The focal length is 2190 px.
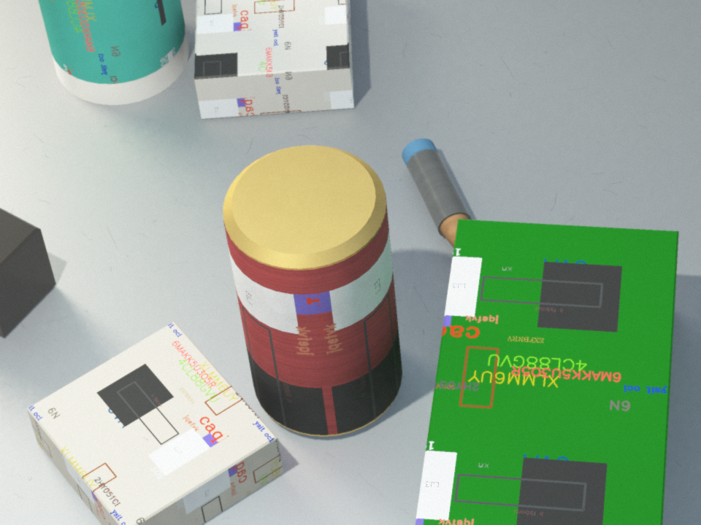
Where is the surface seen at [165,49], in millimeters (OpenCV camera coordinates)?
(-91, -105, 1081)

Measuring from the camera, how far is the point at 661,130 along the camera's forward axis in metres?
1.054

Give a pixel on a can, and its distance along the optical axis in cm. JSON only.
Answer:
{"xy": [315, 288], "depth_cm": 87.1}

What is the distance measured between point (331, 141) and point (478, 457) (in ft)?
0.799

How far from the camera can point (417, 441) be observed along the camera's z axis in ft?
3.111

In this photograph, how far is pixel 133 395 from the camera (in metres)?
0.941

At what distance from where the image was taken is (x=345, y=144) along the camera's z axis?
3.491ft

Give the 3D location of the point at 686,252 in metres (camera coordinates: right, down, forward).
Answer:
(0.154, -0.005, 1.005)

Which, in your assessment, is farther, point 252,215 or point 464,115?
point 464,115

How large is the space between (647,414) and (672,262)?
0.081 m

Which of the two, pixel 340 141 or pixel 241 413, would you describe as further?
pixel 340 141

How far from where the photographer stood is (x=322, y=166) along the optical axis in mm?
890

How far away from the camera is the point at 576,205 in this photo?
102.8cm

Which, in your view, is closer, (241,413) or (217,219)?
(241,413)

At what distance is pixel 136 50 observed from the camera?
1.068 meters

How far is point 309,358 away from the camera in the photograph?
906 mm

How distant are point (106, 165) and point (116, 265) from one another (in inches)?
2.56

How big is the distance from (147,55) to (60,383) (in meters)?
0.183
